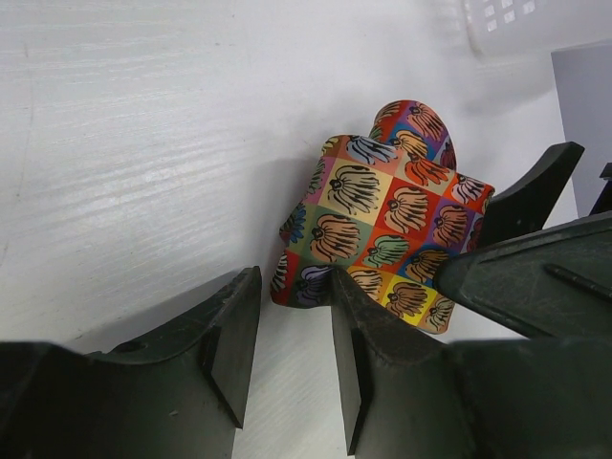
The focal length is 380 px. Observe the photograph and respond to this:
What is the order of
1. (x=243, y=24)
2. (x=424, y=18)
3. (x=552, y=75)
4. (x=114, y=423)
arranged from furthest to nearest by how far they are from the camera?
(x=552, y=75) > (x=424, y=18) > (x=243, y=24) > (x=114, y=423)

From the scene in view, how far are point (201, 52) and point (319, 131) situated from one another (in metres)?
0.064

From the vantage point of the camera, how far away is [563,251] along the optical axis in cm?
11.9

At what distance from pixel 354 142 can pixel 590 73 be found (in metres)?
0.495

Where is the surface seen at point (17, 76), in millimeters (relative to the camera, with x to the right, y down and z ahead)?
(-83, -45, 105)

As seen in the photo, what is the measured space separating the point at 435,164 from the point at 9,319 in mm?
147

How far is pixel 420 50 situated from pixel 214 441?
255 millimetres

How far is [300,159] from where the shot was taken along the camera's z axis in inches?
6.82

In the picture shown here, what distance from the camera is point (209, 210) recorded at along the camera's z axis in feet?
0.467

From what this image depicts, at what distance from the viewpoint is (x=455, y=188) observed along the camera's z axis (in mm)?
147

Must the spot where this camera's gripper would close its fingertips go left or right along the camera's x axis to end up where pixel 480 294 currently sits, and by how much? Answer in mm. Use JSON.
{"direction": "right", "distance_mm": 62}

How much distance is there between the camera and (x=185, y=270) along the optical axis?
135 millimetres

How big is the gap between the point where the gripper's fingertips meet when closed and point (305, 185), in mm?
47

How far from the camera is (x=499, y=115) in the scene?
33.0 centimetres

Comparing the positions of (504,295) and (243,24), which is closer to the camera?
(504,295)

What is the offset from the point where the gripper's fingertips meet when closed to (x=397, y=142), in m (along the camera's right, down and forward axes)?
(0.041, -0.054, 0.001)

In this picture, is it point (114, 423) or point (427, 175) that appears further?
point (427, 175)

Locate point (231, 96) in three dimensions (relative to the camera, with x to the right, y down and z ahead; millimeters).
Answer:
(-31, -56, 151)

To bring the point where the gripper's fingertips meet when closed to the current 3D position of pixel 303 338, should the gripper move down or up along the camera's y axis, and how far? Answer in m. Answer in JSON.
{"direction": "down", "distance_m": 0.030}

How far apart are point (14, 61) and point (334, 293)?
121 mm

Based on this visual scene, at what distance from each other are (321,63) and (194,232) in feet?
0.357

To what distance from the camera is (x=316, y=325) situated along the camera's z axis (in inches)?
6.88

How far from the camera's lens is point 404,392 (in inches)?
1.99

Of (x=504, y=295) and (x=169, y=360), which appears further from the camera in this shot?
(x=504, y=295)

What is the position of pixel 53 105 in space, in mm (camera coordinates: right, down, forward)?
(-76, -39, 110)

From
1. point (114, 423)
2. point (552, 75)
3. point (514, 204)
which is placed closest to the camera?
point (114, 423)

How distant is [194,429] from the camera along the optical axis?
7.0 cm
